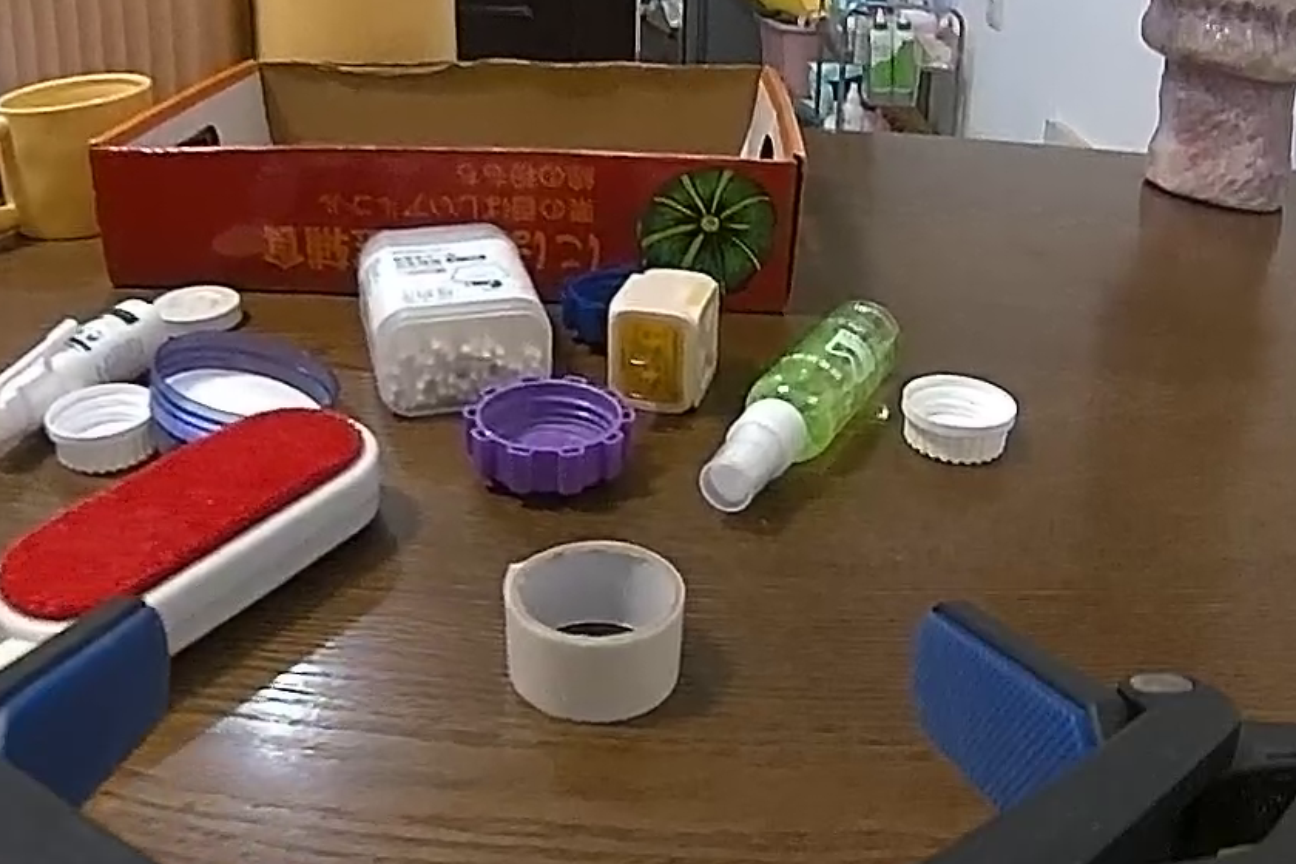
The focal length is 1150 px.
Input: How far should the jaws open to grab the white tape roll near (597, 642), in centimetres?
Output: 4.1 centimeters
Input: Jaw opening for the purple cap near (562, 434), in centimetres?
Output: 5.1 centimeters
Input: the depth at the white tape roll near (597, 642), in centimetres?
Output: 25.6 centimeters
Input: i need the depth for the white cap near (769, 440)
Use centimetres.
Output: 34.9 centimeters
